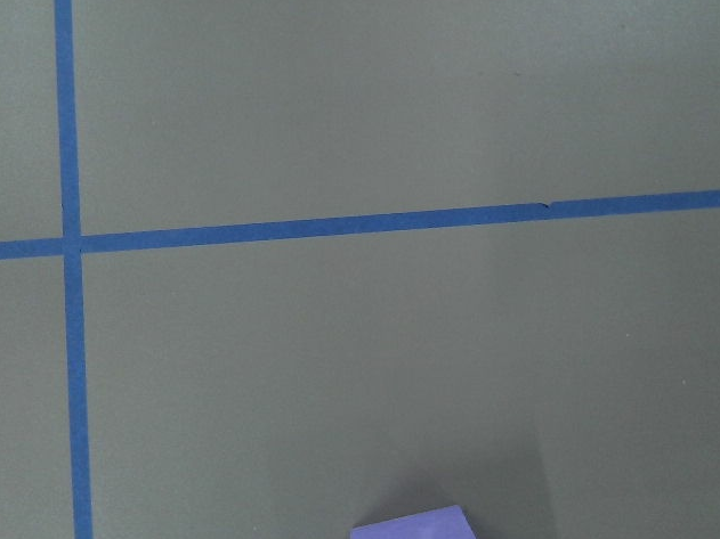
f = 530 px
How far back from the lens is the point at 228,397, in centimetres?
That's 29.3 cm.

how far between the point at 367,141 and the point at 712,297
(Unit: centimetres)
Roughly 21.2 cm in a straight line.

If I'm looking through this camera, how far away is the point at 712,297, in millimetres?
About 294 mm.

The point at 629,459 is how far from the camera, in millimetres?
The point at 629,459 sits about 289 mm away.

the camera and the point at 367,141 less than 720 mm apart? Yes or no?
Yes

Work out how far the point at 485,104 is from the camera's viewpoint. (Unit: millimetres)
The point at 485,104 sits about 301 mm away.

